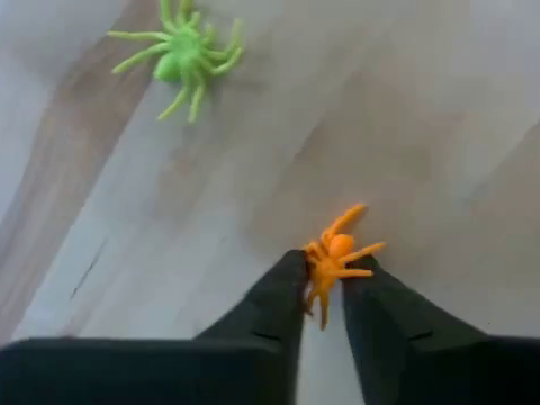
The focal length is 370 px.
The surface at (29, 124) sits 9.0 centimetres from the camera.
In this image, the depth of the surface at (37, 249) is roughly 10.2 centimetres.
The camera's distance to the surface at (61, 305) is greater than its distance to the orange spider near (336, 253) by 2.3 centimetres.
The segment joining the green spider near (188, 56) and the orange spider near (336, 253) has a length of 5.4 centimetres.
